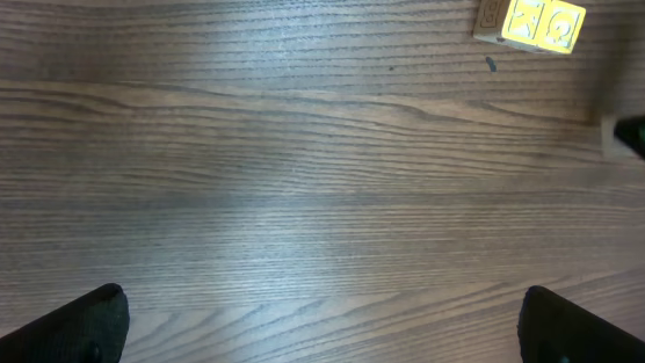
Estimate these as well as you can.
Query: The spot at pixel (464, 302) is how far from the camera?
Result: About 13.8in from the camera.
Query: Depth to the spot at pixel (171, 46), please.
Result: Approximately 8.5in.
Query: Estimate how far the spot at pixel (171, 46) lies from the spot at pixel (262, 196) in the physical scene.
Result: Roughly 4.4in in a straight line.
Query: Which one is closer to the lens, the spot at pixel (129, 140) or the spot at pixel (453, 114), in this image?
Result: The spot at pixel (129, 140) is closer.
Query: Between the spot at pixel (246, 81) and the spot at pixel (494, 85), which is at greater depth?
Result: The more distant is the spot at pixel (494, 85).
